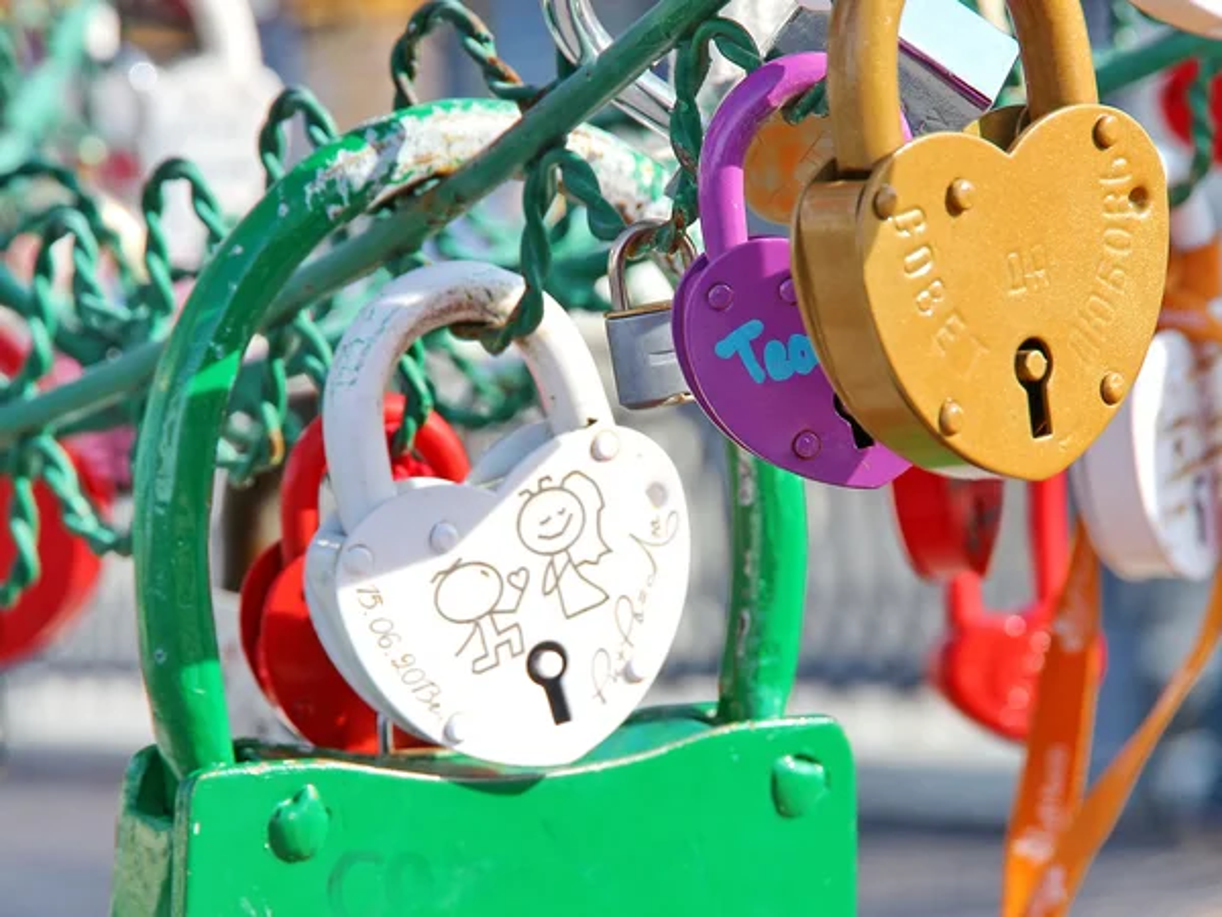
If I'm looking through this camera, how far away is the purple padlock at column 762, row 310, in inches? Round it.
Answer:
27 in
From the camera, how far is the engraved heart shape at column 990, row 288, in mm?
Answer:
617 mm
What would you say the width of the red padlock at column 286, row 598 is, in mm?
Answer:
63 mm
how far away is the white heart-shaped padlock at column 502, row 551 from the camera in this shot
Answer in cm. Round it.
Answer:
77 cm
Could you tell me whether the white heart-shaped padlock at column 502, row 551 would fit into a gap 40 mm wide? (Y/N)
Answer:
N
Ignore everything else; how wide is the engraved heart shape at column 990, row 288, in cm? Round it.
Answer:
8 cm
